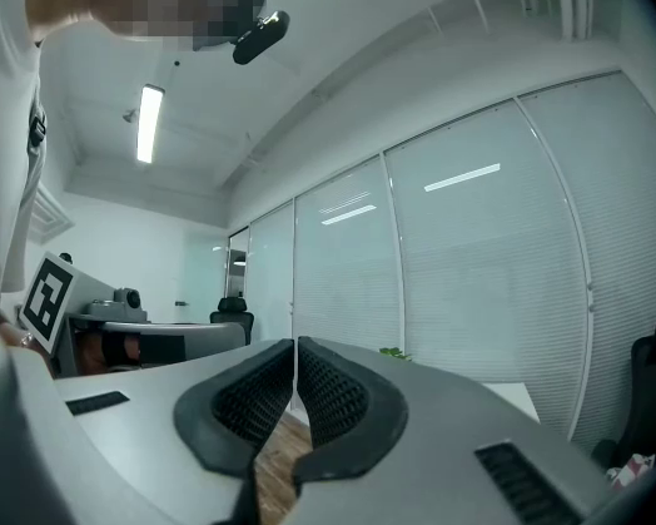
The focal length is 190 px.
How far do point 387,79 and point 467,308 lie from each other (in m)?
2.04

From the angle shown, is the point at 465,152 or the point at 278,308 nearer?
the point at 465,152

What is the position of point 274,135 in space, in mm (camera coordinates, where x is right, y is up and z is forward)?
(-757, 1899, 2381)

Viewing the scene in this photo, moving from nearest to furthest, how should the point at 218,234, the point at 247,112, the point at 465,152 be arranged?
the point at 465,152, the point at 247,112, the point at 218,234

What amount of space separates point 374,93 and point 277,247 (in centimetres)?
197.5

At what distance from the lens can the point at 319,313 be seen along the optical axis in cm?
166.5

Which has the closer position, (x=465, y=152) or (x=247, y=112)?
(x=465, y=152)

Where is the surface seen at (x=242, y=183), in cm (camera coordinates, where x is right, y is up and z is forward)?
(-161.0, 149.8, 314.3)

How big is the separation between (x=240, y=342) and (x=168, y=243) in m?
3.50

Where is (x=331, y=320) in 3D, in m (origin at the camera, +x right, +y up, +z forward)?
(0.032, -0.487, 1.582)

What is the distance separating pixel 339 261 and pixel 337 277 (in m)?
0.14

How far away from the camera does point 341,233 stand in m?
1.61

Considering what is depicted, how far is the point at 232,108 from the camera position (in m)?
1.72

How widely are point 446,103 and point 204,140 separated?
302.8 cm

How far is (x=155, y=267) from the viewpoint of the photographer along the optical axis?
227.4 cm

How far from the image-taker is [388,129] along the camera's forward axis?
4.434 feet

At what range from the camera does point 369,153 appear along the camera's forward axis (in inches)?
57.13

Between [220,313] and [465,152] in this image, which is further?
[220,313]

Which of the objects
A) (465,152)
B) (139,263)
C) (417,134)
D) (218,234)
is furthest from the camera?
(218,234)

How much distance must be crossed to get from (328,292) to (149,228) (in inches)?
120.59

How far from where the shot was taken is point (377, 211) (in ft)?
4.60

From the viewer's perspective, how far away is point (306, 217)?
6.257ft

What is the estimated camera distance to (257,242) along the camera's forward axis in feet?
8.25
